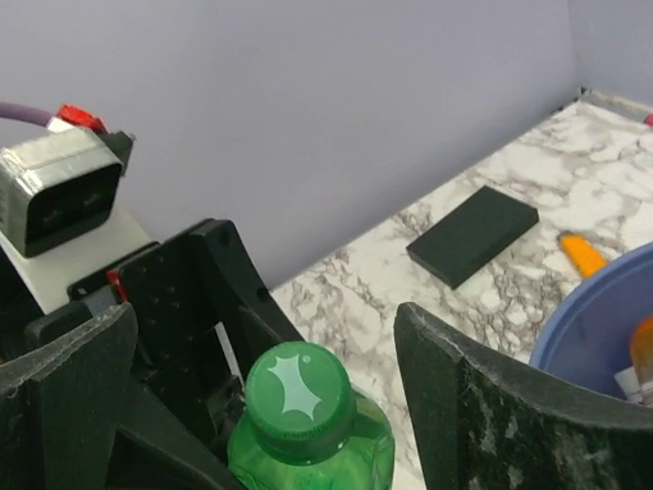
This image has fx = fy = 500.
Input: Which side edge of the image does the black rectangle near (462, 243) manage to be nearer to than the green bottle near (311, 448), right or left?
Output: Right.
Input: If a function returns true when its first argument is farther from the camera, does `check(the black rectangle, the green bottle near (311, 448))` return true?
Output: Yes.
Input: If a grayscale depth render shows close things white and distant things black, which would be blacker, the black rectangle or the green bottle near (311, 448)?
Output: The black rectangle.
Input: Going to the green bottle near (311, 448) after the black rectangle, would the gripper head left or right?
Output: Left.
